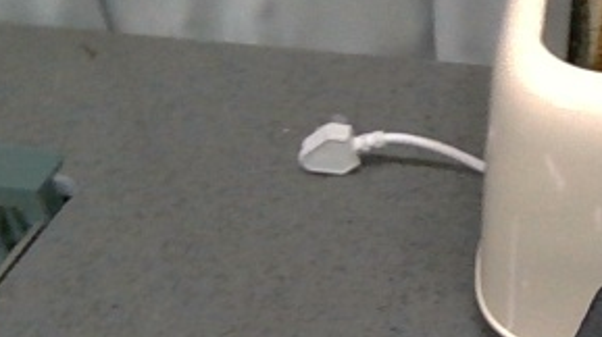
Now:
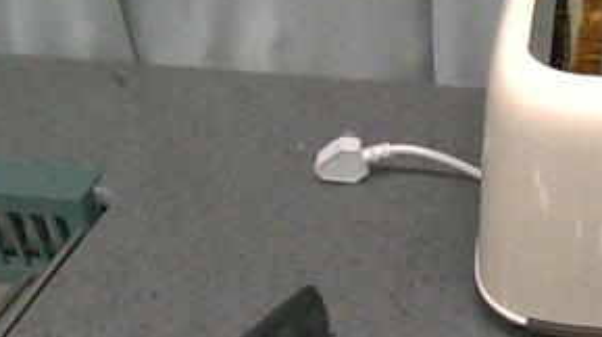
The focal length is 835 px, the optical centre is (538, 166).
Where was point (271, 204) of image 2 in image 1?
[250, 199]
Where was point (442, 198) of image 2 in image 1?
[441, 194]
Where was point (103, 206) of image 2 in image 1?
[64, 197]
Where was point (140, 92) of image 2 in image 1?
[112, 66]
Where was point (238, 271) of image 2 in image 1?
[210, 277]
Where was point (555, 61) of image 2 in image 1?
[572, 50]
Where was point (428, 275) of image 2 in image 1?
[422, 285]
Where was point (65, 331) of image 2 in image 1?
out of view
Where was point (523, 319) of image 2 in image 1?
out of view
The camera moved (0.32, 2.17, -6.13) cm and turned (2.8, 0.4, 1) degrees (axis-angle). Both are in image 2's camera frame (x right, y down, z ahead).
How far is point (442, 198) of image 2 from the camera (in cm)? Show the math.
Match in image 1: (441, 194)
Lens distortion: small
Without the rotation = (441, 194) rotated by (-2.8, -0.4, -1) degrees = (436, 237)
Disparity in y = 237 - 198 = 39 px
Pixels from centre = 237 - 166 = 71 px
Depth = (focal length × move down - pixels from centre × move ahead) / disparity = (835 × 2.17 - 71 × (-6.13)) / 39 = (1811.95 - (-435.23)) / 39 = 2247.18 / 39 = 57.6 cm
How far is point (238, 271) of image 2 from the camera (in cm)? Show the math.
Match in image 1: (210, 277)
Lens distortion: small
Without the rotation = (210, 277) rotated by (-2.8, -0.4, -1) degrees = (203, 325)
Disparity in y = 325 - 271 = 54 px
Pixels from centre = 325 - 166 = 159 px
Depth = (focal length × move down - pixels from centre × move ahead) / disparity = (835 × 2.17 - 159 × (-6.13)) / 54 = (1811.95 - (-974.67)) / 54 = 2786.62 / 54 = 51.6 cm
